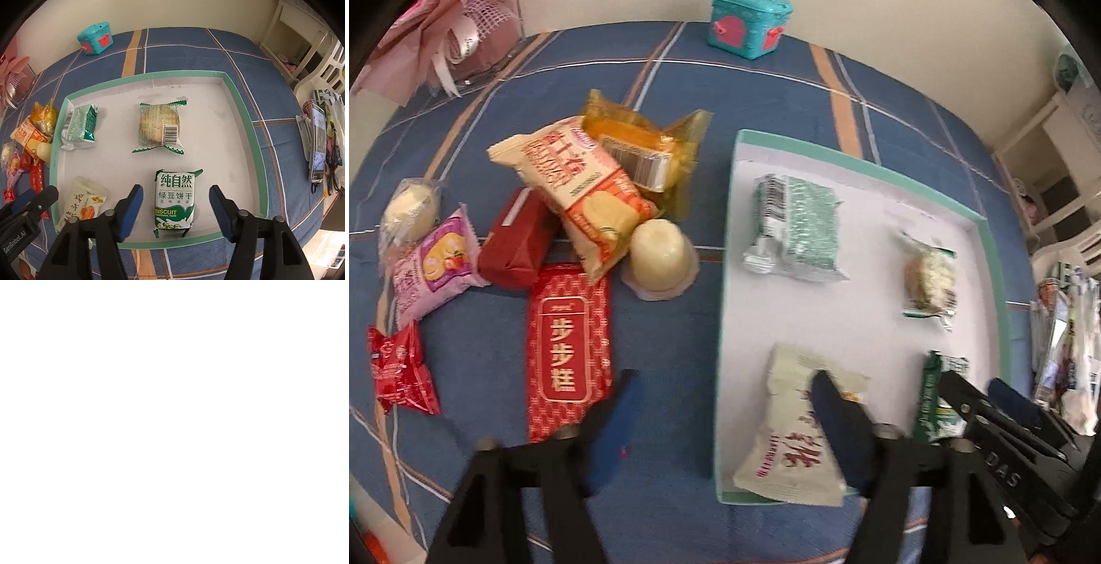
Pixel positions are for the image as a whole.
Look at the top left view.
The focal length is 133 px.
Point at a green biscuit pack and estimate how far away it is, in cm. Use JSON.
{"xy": [174, 202], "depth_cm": 12.6}
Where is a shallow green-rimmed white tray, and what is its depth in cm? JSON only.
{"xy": [228, 111], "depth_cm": 19.0}
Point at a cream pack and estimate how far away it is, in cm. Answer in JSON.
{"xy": [82, 202], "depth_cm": 12.4}
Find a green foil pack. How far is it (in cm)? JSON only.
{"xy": [80, 126], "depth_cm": 14.6}
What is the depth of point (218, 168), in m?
0.16
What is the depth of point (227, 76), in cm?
17.9
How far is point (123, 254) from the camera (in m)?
0.13
